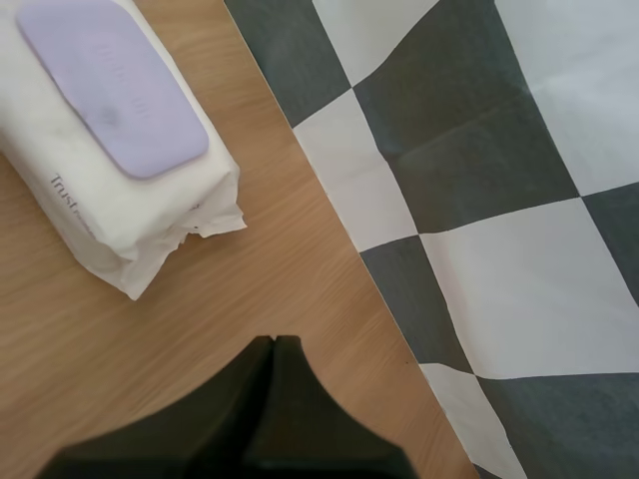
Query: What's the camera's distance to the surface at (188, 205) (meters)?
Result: 0.254 meters
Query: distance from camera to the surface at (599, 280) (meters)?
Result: 0.272 meters
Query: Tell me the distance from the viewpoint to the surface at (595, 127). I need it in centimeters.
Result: 22.6 centimeters
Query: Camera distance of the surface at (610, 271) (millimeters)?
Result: 264 millimeters
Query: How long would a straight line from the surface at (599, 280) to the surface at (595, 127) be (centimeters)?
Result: 11.2 centimeters
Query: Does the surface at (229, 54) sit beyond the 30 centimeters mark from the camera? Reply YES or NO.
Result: YES
